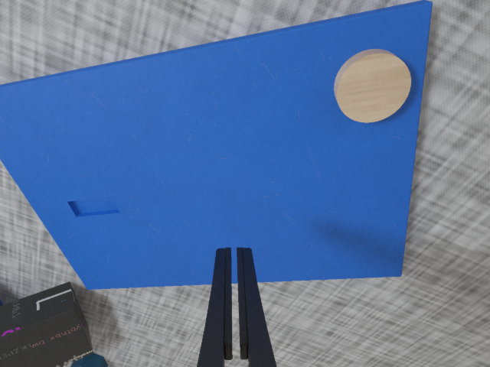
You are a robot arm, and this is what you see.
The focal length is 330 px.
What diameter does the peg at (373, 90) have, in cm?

2.6 cm.

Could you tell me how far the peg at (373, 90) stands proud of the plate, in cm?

0.7 cm.

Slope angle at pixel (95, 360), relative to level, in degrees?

90°.

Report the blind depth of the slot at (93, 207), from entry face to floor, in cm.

0.3 cm.

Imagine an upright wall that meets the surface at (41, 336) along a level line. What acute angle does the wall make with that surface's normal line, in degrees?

35°.

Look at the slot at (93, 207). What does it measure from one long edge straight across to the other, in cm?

1.1 cm.

